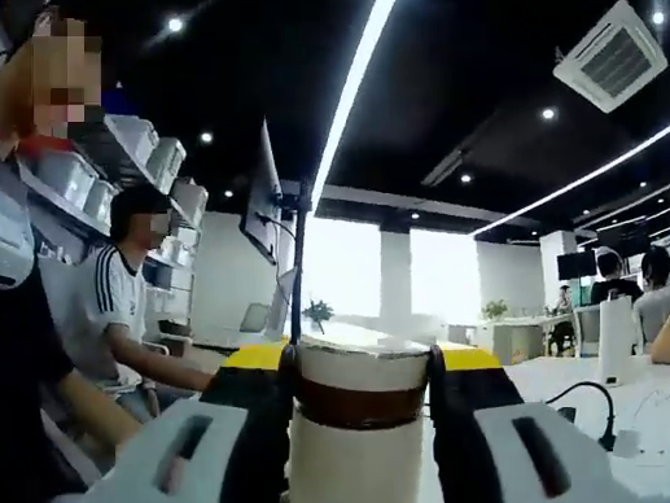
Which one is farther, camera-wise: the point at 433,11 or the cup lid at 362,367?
The point at 433,11
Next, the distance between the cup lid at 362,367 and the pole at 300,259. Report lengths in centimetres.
87.0 cm
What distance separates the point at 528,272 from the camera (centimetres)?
506.3 cm
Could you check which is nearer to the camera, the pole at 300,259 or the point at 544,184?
The pole at 300,259
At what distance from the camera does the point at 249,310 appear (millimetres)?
2886 mm
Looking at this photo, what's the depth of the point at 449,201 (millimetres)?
4269 mm
